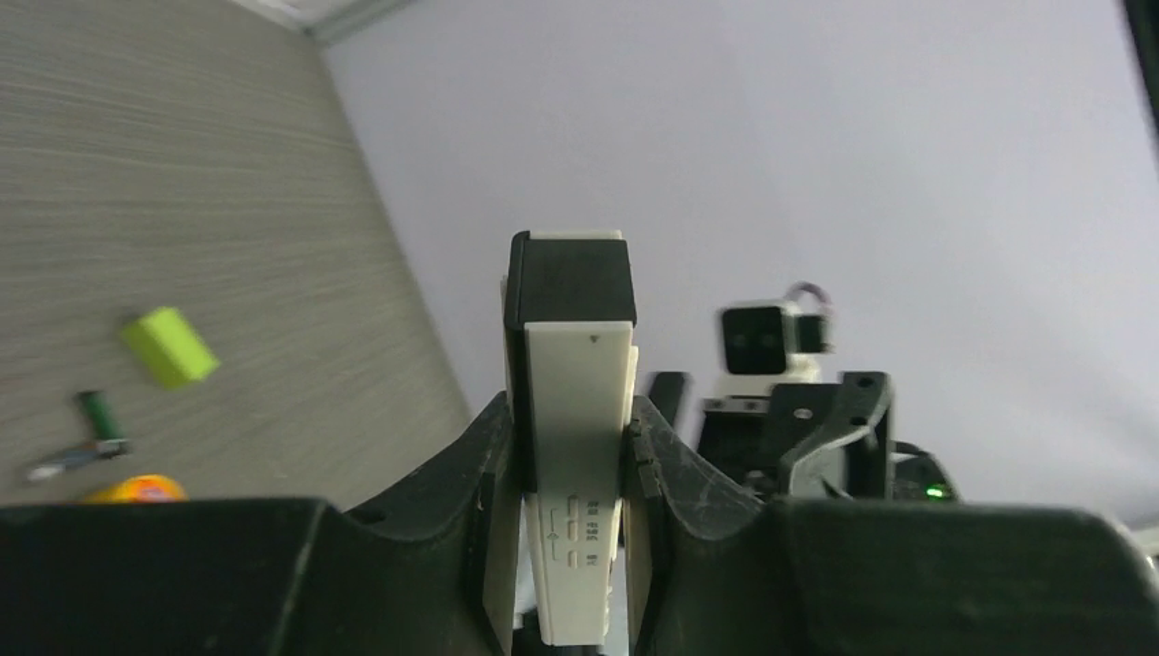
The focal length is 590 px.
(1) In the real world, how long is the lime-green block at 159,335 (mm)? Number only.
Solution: 52
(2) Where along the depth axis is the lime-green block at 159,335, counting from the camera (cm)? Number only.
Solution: 37.9
